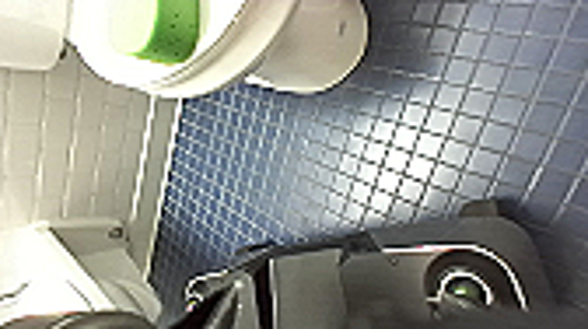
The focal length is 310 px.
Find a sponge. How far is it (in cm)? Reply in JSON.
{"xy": [155, 26], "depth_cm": 33.7}
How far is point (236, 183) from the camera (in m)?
1.001
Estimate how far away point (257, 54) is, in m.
0.417
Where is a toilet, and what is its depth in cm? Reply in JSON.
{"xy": [302, 54], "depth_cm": 64.3}
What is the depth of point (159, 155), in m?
1.181
